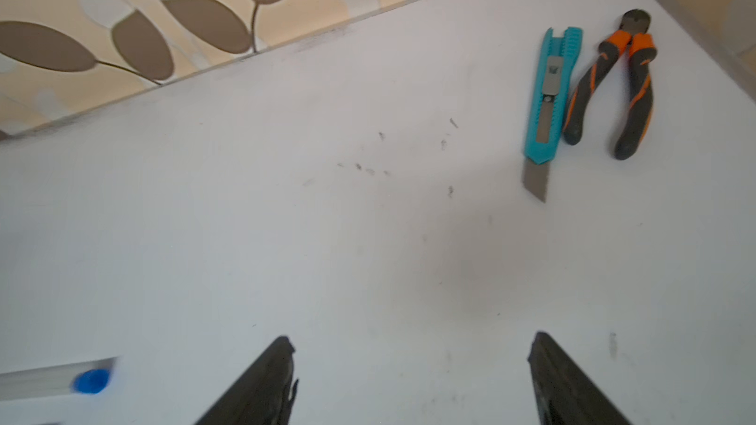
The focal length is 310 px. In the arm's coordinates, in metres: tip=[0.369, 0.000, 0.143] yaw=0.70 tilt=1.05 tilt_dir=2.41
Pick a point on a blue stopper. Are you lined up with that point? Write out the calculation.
Blue stopper: pixel (90, 383)
Going straight down, the gripper lands at: (454, 376)
Gap right in the picture ≈ -0.301 m
Gap up in the picture ≈ -0.004 m
Picture right, in the arm's axes = (cos(yaw), sin(yaw)) = (cos(0.70), sin(0.70)) = (0.765, 0.644)
Picture up, in the arm's axes = (-sin(yaw), cos(yaw)) = (-0.644, 0.765)
Move = gap right × picture right + gap up × picture up = -0.301 × (0.765, 0.644) + (-0.004) × (-0.644, 0.765) = (-0.228, -0.197) m
New position = tip + move = (0.369, 0.000) + (-0.228, -0.197) = (0.141, -0.197) m
Length of the move = √((-0.228)² + (-0.197)²) = 0.301 m
Lined up (within 0.02 m)? 0.301 ≥ 0.02, so no
